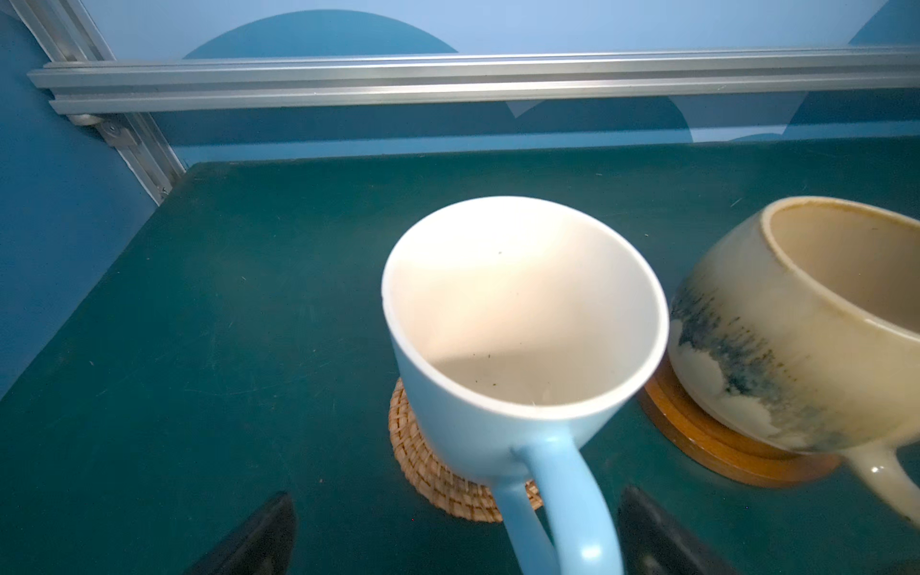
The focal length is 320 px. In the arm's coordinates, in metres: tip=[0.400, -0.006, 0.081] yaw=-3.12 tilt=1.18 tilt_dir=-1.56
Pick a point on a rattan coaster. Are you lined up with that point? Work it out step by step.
Rattan coaster: at (465, 498)
Going straight down, the gripper lands at: (450, 543)
Offset right in the image ≈ 0.007 m
Offset up in the image ≈ 0.017 m
Image right, in the arm's axes = (cos(yaw), sin(yaw)) = (cos(-3.12), sin(-3.12)) = (-1.000, -0.022)
Image up, in the arm's axes = (-sin(yaw), cos(yaw)) = (0.022, -1.000)
Move = offset right × image right + offset up × image up = 0.007 × (-1.000, -0.022) + 0.017 × (0.022, -1.000) = (-0.007, -0.017) m
New position = tip + move = (0.400, -0.006) + (-0.007, -0.017) = (0.393, -0.023) m
Length of the move = √((-0.007)² + (-0.017)²) = 0.018 m
Lined up (within 0.02 m)? 0.018 < 0.02, so yes
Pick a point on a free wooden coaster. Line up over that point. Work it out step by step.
Free wooden coaster: at (739, 458)
Going straight down, the gripper lands at: (450, 543)
Offset right in the image ≈ 0.146 m
Offset up in the image ≈ 0.030 m
Image right, in the arm's axes = (cos(yaw), sin(yaw)) = (cos(-3.12), sin(-3.12)) = (-1.000, -0.022)
Image up, in the arm's axes = (-sin(yaw), cos(yaw)) = (0.022, -1.000)
Move = offset right × image right + offset up × image up = 0.146 × (-1.000, -0.022) + 0.030 × (0.022, -1.000) = (-0.145, -0.033) m
New position = tip + move = (0.400, -0.006) + (-0.145, -0.033) = (0.255, -0.039) m
Length of the move = √((-0.145)² + (-0.033)²) = 0.149 m
Lined up before moving (within 0.02 m)? 0.149 ≥ 0.02, so no
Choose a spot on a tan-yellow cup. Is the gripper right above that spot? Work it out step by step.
Tan-yellow cup: at (793, 346)
Going straight down, the gripper lands at: (450, 543)
Offset right in the image ≈ 0.124 m
Offset up in the image ≈ 0.042 m
Image right, in the arm's axes = (cos(yaw), sin(yaw)) = (cos(-3.12), sin(-3.12)) = (-1.000, -0.022)
Image up, in the arm's axes = (-sin(yaw), cos(yaw)) = (0.022, -1.000)
Move = offset right × image right + offset up × image up = 0.124 × (-1.000, -0.022) + 0.042 × (0.022, -1.000) = (-0.123, -0.045) m
New position = tip + move = (0.400, -0.006) + (-0.123, -0.045) = (0.277, -0.051) m
Length of the move = √((-0.123)² + (-0.045)²) = 0.131 m
Lined up (within 0.02 m)? 0.131 ≥ 0.02, so no
